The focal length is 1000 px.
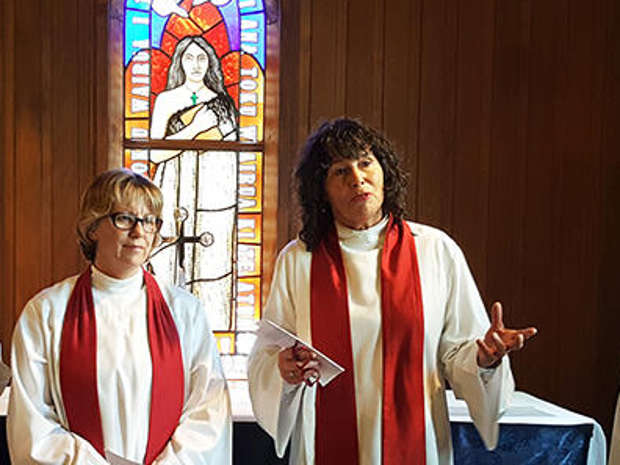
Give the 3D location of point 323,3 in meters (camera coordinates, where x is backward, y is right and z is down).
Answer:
(-4.75, 0.06, -1.07)

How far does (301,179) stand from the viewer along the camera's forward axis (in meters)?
2.91

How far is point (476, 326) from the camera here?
2.84m

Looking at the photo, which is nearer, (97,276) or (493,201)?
(97,276)

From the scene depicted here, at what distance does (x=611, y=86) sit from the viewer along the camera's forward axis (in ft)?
15.7

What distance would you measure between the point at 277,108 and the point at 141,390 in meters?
2.47

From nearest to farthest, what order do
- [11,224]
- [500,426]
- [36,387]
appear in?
[36,387], [500,426], [11,224]

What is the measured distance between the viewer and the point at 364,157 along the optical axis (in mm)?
2811

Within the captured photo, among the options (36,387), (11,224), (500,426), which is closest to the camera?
(36,387)

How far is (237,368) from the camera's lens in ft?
15.6

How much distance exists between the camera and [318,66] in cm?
474

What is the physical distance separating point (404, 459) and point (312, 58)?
8.18 ft

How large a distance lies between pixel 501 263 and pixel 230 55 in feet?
5.42

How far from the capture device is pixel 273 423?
2750 mm

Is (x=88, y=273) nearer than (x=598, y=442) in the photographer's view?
Yes

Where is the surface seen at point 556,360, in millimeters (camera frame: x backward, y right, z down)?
(-4726, 1176, 613)

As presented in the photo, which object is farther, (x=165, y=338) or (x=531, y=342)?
(x=531, y=342)

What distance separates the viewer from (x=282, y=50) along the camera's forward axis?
15.6 ft

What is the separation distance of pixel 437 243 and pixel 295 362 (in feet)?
1.96

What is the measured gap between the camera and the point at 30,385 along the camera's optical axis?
2.51 meters

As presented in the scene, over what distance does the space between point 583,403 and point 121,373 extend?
9.40 ft

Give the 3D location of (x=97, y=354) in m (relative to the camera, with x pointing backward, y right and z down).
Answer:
(-2.53, -0.54, 0.31)

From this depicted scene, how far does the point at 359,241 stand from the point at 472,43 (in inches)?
86.8
